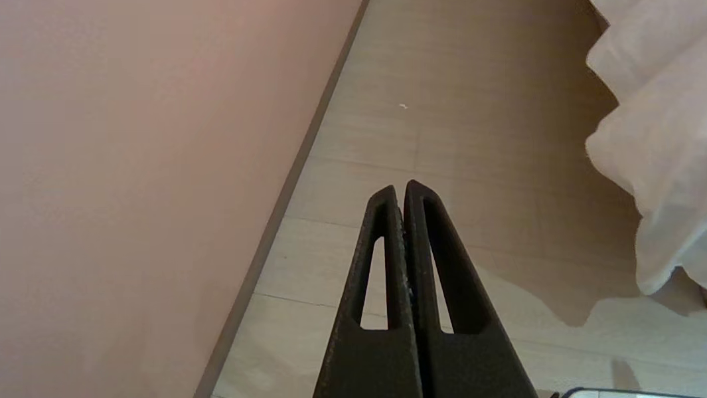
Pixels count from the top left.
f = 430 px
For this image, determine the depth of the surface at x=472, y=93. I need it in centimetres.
128.2 cm.

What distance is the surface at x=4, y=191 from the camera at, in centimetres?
29.7 cm.

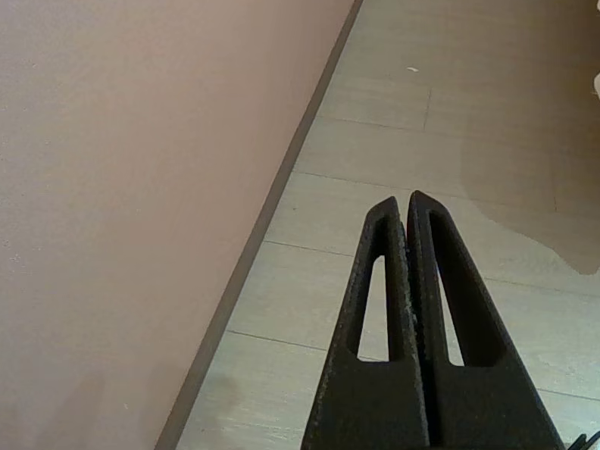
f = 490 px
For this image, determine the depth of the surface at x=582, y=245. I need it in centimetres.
88.5 cm.

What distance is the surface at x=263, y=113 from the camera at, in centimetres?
86.5 cm.

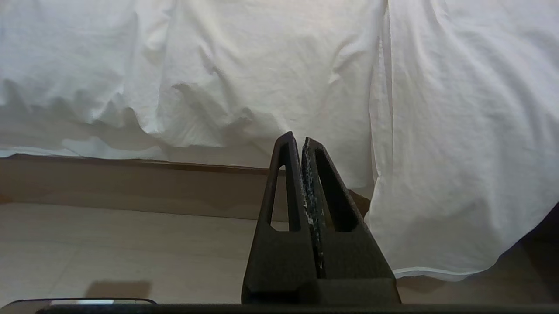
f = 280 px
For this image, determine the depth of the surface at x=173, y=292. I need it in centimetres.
70.4 cm.

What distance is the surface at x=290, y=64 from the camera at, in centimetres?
39.1 cm.

